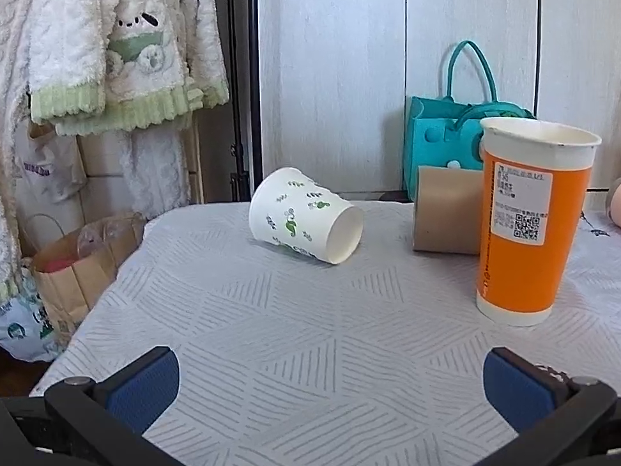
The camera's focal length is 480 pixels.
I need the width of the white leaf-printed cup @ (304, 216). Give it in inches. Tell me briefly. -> A gripper closing on the white leaf-printed cup @ (304, 216) needs an opening of about 2.4in.
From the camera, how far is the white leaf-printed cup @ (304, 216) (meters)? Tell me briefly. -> Seen from the camera, the white leaf-printed cup @ (304, 216) lies at a depth of 0.394m.
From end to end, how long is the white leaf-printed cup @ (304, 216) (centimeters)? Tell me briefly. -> The real-world length of the white leaf-printed cup @ (304, 216) comes to approximately 10.1cm.
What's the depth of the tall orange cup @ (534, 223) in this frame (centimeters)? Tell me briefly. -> The tall orange cup @ (534, 223) appears at a camera distance of 28.3cm.
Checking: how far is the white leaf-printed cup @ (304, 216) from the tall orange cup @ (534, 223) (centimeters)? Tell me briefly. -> The white leaf-printed cup @ (304, 216) and the tall orange cup @ (534, 223) are 18.7cm apart.
